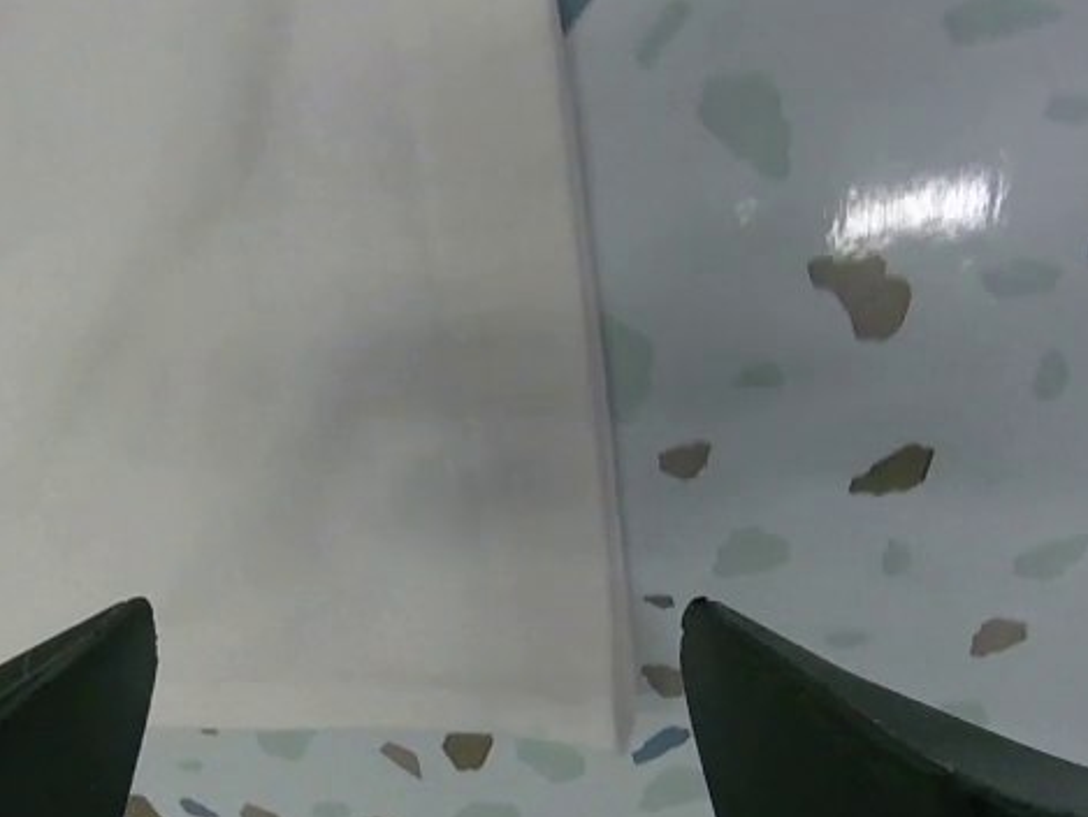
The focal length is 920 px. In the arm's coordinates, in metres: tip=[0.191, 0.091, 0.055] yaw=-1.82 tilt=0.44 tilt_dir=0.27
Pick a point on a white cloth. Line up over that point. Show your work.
White cloth: at (110, 270)
Spot straight below the gripper: (472, 488)
Gap right in the image ≈ -0.075 m
Gap up in the image ≈ 0.042 m
Image right, in the arm's axes = (cos(yaw), sin(yaw)) = (cos(-1.82), sin(-1.82)) = (-0.247, -0.969)
Image up, in the arm's axes = (-sin(yaw), cos(yaw)) = (0.969, -0.247)
Move = gap right × image right + gap up × image up = -0.075 × (-0.247, -0.969) + 0.042 × (0.969, -0.247) = (0.059, 0.062) m
Target = tip + move = (0.191, 0.091) + (0.059, 0.062) = (0.250, 0.153) m
Distance to move = √(0.059² + 0.062²) = 0.086 m
Lined up already (within 0.02 m)? 0.086 ≥ 0.02, so no
